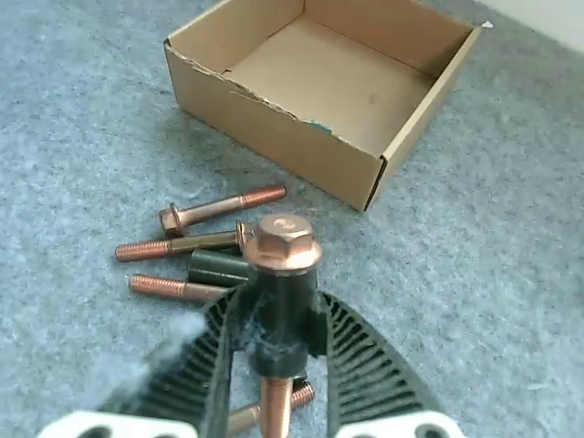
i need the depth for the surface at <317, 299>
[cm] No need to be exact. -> 11 cm
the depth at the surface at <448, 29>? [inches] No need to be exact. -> 12 in
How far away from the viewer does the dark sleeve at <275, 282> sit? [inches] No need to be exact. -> 4 in
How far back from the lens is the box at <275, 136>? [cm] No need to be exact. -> 24 cm
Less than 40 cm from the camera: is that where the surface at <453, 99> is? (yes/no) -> yes
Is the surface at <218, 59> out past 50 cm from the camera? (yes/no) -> no
